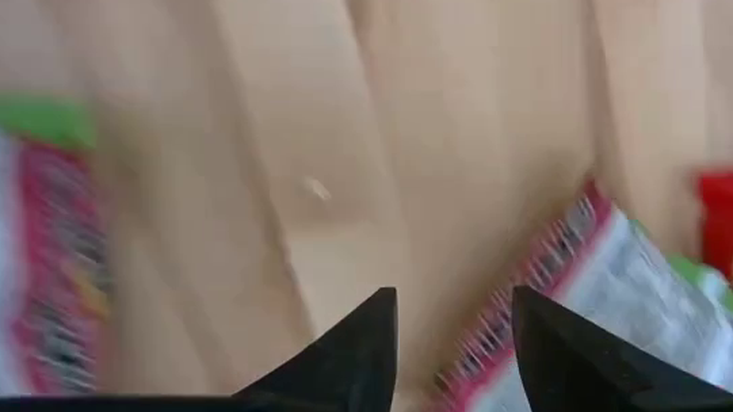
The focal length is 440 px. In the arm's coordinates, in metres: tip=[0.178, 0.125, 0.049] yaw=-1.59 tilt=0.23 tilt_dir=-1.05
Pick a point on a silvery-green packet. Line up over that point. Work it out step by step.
Silvery-green packet: pixel (655, 309)
Where the gripper would land: (413, 237)
Offset right in the image ≈ 0.089 m
Offset up in the image ≈ -0.026 m
Image right, in the arm's axes = (cos(yaw), sin(yaw)) = (cos(-1.59), sin(-1.59)) = (-0.019, -1.000)
Image up, in the arm's axes = (-sin(yaw), cos(yaw)) = (1.000, -0.019)
Move = offset right × image right + offset up × image up = 0.089 × (-0.019, -1.000) + (-0.026) × (1.000, -0.019) = (-0.028, -0.089) m
New position = tip + move = (0.178, 0.125) + (-0.028, -0.089) = (0.150, 0.036) m
Length of the move = √((-0.028)² + (-0.089)²) = 0.093 m
Lined up to begin with (within 0.02 m)? 0.093 ≥ 0.02, so no
